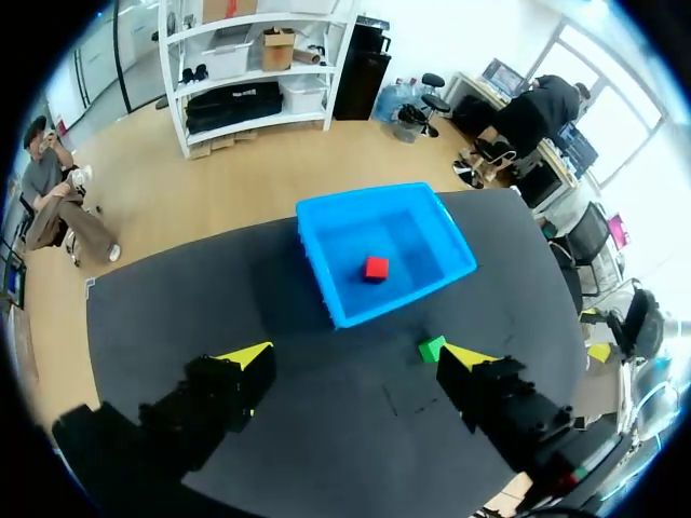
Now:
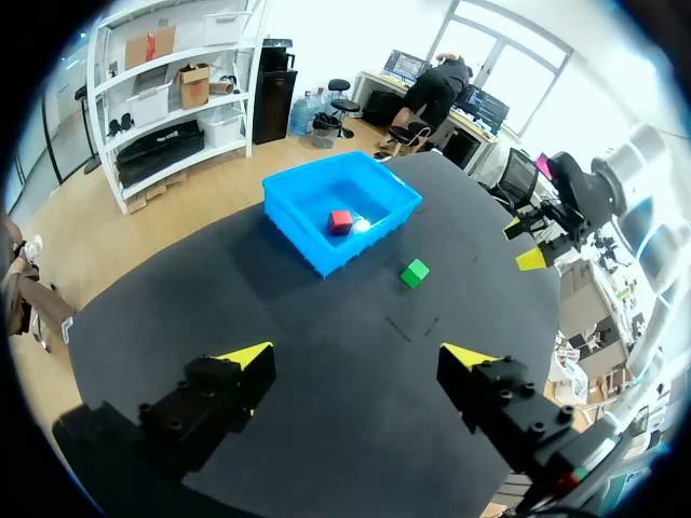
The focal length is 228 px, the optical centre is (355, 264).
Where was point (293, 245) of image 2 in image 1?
[317, 281]
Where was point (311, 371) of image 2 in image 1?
[291, 413]
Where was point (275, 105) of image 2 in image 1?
[363, 85]
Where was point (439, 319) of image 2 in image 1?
[437, 400]
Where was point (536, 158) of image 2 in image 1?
[610, 217]
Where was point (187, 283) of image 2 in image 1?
[202, 290]
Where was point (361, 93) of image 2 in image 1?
[454, 94]
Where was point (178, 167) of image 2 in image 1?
[250, 126]
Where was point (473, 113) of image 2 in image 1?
[562, 149]
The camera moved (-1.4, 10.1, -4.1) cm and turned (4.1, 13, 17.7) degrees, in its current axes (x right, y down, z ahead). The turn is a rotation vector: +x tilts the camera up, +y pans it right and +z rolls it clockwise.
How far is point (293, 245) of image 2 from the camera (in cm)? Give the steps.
Same point in image 1: (317, 281)
Lens distortion: small
Corrected for the turn = (317, 281) rotated by (-4.1, -13, -17.7) degrees = (271, 319)
Shift in y = 319 - 245 = 74 px
Pixels from centre = 319 - 264 = 55 px
Depth = (focal length * move down - pixels from centre * move ahead) / shift = (228 * 10.1 - 55 * (-4.1)) / 74 = (2302.8 - (-225.5)) / 74 = 2528.3 / 74 = 34.2 cm
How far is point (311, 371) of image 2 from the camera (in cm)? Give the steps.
Same point in image 1: (291, 413)
Lens distortion: too large to triangulate
Depth ≈ 24.2 cm
